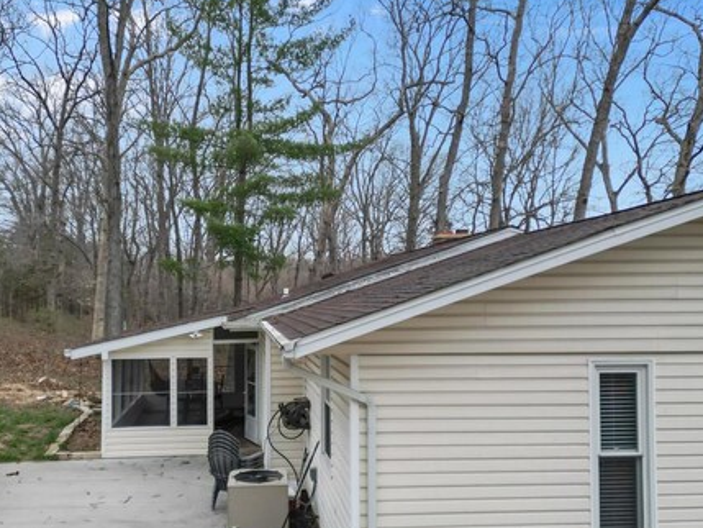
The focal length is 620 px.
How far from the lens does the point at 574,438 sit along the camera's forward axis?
468 cm

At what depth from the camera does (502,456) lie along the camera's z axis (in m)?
4.59

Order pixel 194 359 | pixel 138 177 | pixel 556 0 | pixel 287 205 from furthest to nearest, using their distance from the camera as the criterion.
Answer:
pixel 138 177 → pixel 556 0 → pixel 287 205 → pixel 194 359

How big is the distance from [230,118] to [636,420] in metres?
15.0

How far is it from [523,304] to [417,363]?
0.91 metres

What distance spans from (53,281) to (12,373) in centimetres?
1343

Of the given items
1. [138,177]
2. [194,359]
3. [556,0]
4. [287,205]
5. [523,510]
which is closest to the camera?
[523,510]

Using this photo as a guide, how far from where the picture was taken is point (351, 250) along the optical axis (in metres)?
31.8

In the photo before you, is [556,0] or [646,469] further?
[556,0]

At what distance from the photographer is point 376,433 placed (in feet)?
14.5

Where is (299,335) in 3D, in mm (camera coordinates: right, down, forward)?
(-395, 532, 4602)

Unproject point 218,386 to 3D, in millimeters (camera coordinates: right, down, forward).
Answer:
(-3018, 2769, 13846)

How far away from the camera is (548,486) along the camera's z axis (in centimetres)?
460

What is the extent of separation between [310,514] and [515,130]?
22605mm

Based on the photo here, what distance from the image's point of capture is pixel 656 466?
4.70 metres

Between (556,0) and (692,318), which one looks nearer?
(692,318)

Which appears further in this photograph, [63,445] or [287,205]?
[287,205]

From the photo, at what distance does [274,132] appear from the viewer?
16914 mm

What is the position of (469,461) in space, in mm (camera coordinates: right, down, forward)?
(849, 1435, 4544)

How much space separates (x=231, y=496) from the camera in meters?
6.73

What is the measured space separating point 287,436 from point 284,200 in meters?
8.54

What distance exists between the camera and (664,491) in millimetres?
4695

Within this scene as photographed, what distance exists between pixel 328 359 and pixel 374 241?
24146 millimetres
